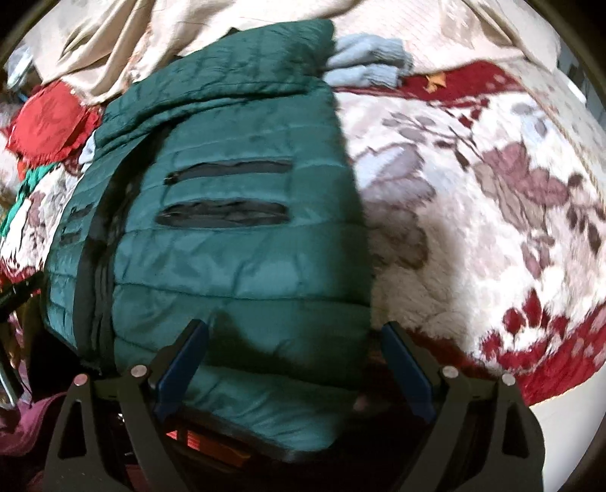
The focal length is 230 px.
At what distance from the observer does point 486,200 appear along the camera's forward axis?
15.4cm

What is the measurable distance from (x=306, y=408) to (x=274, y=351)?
0.114 feet

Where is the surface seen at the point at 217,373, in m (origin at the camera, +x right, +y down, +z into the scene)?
(-0.044, 0.066, 0.117)

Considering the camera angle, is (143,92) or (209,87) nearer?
(209,87)

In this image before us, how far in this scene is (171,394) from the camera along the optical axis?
0.066 metres

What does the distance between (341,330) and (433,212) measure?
0.117 metres

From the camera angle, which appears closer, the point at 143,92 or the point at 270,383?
the point at 270,383

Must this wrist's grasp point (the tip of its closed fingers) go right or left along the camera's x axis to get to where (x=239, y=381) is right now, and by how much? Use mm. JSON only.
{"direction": "left", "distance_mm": 31}

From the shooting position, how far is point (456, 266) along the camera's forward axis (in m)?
0.135

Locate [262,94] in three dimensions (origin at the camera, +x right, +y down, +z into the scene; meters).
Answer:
(-0.036, -0.195, 0.224)

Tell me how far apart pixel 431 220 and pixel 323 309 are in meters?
0.109

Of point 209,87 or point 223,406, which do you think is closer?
point 223,406

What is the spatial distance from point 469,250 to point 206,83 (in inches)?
13.34

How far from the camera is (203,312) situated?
13.0 centimetres

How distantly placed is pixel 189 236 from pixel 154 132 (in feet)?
0.671

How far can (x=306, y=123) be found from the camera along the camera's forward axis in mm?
179

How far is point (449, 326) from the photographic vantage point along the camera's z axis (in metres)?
0.122

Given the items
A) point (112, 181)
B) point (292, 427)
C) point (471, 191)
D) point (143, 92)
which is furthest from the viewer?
point (143, 92)

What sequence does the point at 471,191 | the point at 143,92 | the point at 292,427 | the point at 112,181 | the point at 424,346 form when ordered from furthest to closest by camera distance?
the point at 143,92, the point at 112,181, the point at 471,191, the point at 424,346, the point at 292,427

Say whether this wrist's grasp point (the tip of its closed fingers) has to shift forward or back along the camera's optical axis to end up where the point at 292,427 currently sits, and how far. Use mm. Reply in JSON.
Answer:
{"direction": "back", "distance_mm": 34}

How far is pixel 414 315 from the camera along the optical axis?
0.130 m

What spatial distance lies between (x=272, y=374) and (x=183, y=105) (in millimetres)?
329

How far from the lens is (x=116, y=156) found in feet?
0.845

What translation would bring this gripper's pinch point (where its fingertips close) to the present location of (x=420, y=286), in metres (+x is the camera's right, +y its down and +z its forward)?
(0.082, -0.018, 0.006)

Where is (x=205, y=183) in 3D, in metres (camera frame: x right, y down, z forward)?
(-0.070, -0.060, 0.170)

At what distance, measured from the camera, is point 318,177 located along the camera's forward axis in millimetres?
151

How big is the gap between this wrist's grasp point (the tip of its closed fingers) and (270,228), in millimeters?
58
